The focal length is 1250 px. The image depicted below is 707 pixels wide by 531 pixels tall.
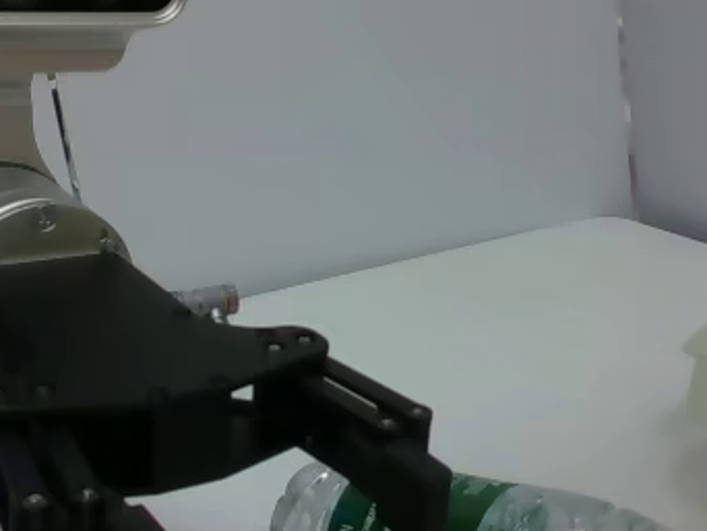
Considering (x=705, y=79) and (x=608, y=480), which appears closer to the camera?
(x=608, y=480)

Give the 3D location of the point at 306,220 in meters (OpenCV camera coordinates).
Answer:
(-0.033, -0.032, 0.883)

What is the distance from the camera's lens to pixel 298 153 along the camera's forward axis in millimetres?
870

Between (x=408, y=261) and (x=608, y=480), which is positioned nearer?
(x=608, y=480)

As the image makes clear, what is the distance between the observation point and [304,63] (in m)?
0.855

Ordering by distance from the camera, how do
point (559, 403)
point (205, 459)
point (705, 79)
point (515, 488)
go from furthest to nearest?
point (705, 79)
point (559, 403)
point (515, 488)
point (205, 459)

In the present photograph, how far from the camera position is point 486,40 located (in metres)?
0.889

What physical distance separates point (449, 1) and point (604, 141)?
0.164m

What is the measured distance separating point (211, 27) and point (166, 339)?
55.3cm

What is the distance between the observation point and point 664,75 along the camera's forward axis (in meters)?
0.875

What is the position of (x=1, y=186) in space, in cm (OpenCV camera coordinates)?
(-10.5, -2.3, 37.1)

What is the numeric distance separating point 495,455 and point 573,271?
0.280 metres

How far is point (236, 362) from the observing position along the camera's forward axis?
0.981 ft

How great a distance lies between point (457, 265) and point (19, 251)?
0.542 metres

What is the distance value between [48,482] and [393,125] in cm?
64.7

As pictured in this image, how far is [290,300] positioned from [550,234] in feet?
0.676

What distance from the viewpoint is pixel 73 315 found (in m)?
0.321

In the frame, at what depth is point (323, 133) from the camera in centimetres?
87.1

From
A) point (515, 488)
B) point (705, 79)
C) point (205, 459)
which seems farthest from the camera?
point (705, 79)

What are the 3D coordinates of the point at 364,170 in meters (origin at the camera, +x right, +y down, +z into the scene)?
(0.008, -0.068, 0.887)

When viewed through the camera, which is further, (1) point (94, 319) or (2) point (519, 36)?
(2) point (519, 36)

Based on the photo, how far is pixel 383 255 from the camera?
0.907 metres

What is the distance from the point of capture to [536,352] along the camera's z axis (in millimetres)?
684
